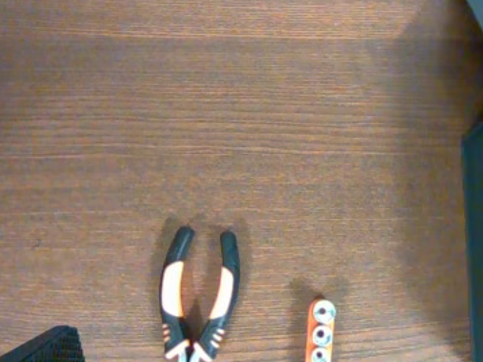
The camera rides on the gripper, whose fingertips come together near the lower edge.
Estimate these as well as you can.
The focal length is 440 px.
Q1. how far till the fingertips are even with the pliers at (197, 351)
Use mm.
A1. 151 millimeters.

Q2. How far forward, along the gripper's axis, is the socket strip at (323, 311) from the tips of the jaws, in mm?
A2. 170 millimeters.

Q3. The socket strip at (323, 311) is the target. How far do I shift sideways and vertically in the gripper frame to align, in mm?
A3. Right 22 millimeters, then down 139 millimeters.

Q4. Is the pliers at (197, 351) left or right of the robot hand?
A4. Left.

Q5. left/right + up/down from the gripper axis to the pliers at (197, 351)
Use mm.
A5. Left 65 millimeters, then down 159 millimeters.

